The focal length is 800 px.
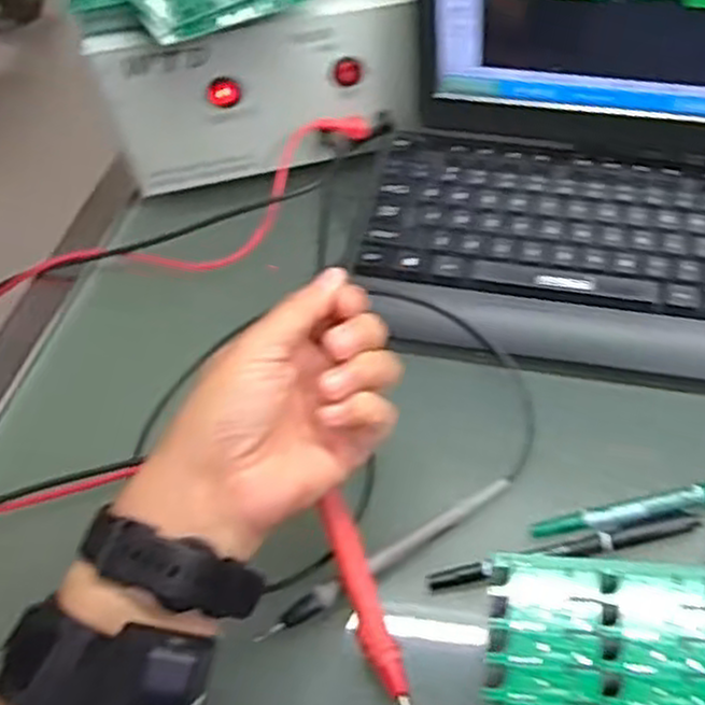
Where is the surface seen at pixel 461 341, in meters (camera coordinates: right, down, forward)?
(0.068, -0.007, 0.473)

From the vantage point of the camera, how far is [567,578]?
12.38 inches

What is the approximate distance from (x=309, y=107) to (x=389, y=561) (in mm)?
319

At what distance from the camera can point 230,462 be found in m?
0.334

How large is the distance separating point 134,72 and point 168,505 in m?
0.301

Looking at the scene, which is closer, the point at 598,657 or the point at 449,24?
the point at 598,657

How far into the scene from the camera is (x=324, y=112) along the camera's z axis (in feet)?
1.856

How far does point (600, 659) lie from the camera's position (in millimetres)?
293

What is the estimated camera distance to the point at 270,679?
381 millimetres

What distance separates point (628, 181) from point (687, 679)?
32.6 cm

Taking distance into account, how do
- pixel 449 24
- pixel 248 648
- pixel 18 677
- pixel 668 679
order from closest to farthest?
pixel 668 679 < pixel 18 677 < pixel 248 648 < pixel 449 24

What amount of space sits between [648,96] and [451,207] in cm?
14.1

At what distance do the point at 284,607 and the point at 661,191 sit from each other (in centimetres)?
33.6

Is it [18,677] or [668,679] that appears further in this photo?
[18,677]

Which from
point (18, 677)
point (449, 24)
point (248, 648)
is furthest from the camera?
point (449, 24)

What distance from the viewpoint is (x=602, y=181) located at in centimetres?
50.3

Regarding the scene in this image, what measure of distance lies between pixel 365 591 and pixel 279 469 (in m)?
0.076

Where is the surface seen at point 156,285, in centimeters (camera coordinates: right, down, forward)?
(-13.0, -4.7, 59.5)

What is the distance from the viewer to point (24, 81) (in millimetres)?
1993

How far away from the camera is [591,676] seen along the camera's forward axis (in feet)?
0.952

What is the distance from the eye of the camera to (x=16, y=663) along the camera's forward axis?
0.321m

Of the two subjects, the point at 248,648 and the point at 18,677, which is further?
the point at 248,648

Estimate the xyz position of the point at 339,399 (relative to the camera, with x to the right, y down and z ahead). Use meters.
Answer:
(-0.002, 0.021, 0.358)
